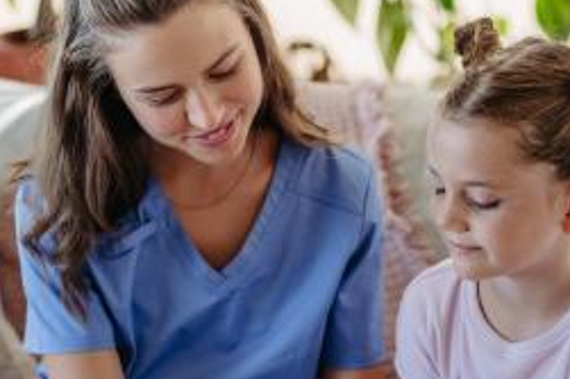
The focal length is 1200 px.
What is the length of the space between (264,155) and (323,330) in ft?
0.69

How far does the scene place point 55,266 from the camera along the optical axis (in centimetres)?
128

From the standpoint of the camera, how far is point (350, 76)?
2.92 meters

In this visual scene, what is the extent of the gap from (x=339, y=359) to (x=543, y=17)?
1249 millimetres

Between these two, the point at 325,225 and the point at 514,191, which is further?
the point at 325,225

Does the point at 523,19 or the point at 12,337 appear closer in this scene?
the point at 12,337

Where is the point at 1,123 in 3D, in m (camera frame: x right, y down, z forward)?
(-0.42, -0.10, 1.80)

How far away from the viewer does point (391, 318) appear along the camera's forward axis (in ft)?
5.20

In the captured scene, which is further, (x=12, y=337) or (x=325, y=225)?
(x=12, y=337)

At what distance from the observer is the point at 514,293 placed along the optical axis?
3.99ft

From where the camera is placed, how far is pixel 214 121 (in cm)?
116

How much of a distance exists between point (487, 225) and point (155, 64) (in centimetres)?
35

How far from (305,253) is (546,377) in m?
0.31

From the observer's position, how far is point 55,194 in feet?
4.18

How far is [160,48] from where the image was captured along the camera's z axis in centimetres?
115

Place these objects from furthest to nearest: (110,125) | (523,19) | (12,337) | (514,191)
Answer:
1. (523,19)
2. (12,337)
3. (110,125)
4. (514,191)

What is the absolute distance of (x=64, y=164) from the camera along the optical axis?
128cm

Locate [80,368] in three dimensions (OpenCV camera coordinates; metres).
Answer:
(-0.22, 0.19, 1.27)

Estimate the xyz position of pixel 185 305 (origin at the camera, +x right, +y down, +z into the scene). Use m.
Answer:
(-0.11, 0.13, 1.31)

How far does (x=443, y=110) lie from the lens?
114 centimetres

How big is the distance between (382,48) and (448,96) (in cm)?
134

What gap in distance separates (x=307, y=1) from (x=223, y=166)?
1.67 meters

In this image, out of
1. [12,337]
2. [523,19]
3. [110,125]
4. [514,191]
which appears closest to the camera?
[514,191]
